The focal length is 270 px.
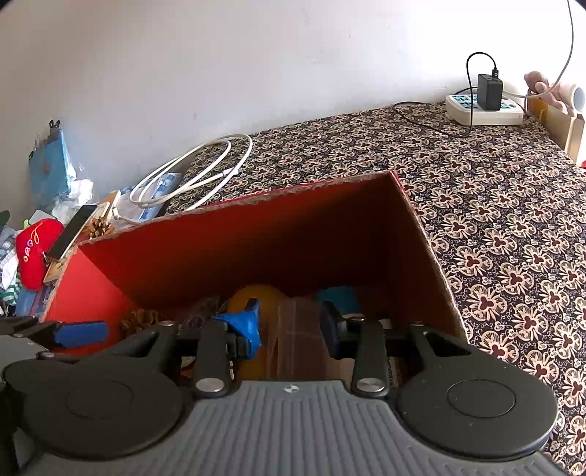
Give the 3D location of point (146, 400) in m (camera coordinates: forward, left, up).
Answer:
(0.046, 0.032, -0.035)

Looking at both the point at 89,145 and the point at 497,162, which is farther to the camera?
the point at 89,145

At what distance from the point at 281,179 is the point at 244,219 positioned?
23.6 cm

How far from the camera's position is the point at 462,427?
0.122 ft

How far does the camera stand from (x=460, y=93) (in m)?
0.473

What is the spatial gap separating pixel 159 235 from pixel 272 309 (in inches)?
4.22

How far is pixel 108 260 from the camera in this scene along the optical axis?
8.76 inches

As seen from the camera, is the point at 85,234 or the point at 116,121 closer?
the point at 85,234

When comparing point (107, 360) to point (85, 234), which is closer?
point (107, 360)

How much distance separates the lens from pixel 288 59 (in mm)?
464

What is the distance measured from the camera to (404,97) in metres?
0.507

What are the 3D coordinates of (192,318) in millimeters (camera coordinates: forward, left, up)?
(244, 96, -75)

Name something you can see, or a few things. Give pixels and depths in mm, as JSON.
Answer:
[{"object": "power strip", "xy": [484, 117], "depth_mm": 378}]

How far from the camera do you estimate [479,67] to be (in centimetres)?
41.5

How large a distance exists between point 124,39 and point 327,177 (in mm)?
548

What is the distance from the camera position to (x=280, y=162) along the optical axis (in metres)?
0.450

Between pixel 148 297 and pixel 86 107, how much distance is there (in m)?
0.591

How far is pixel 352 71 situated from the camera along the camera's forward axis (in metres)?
0.477
